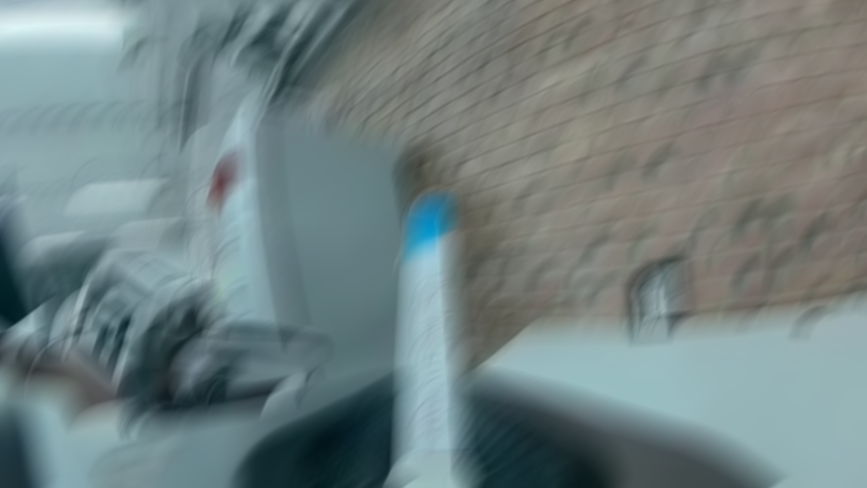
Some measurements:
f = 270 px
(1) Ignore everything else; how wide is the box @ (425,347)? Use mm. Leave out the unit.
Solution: 21
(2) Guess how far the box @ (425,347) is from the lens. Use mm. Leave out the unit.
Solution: 113
